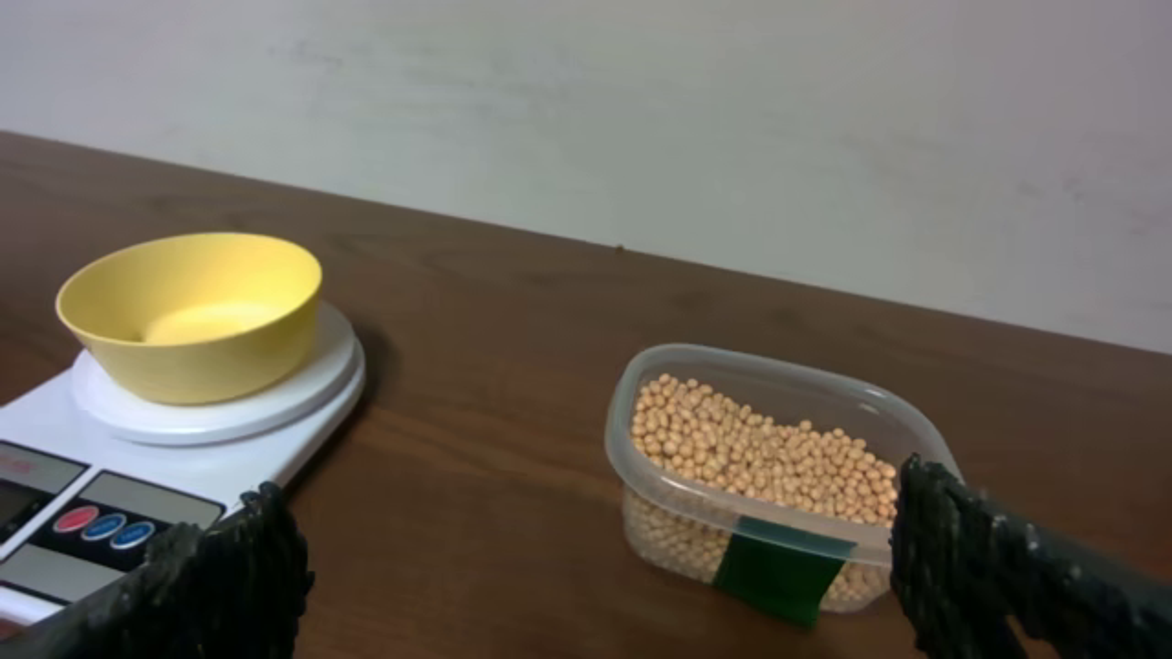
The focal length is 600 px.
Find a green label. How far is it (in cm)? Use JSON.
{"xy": [779, 577], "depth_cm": 25.7}
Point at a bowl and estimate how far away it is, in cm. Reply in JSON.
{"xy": [189, 310], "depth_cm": 34.3}
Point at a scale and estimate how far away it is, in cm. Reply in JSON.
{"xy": [123, 465], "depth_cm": 27.8}
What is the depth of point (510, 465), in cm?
33.8
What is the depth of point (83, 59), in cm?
63.3
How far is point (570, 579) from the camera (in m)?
0.28
